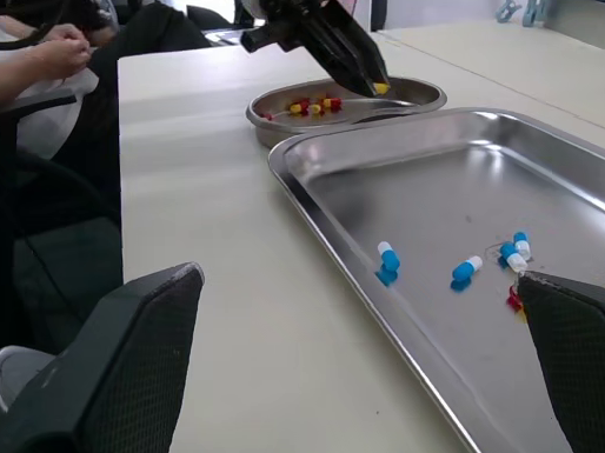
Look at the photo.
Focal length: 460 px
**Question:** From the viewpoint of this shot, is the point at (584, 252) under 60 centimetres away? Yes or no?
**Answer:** yes

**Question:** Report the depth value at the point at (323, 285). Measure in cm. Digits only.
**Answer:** 22.6

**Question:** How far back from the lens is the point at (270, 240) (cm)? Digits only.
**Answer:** 26.3

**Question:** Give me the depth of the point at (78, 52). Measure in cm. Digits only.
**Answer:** 84.9

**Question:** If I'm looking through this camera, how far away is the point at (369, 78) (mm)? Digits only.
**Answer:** 362

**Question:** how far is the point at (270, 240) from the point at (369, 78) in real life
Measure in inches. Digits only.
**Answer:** 6.8

